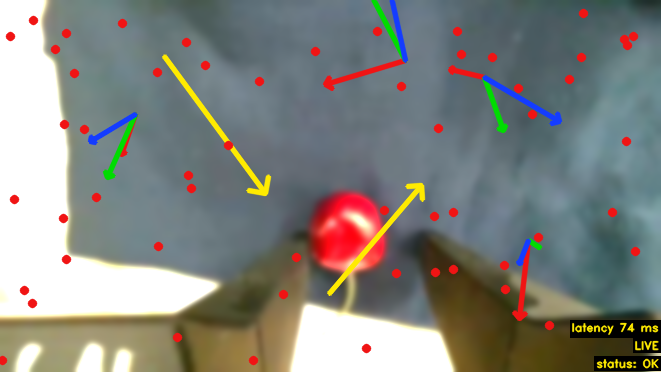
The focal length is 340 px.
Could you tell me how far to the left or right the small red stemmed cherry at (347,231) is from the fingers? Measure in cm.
For the small red stemmed cherry at (347,231): 0.8 centimetres left.
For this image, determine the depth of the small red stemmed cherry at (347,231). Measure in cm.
It's 9.8 centimetres away.
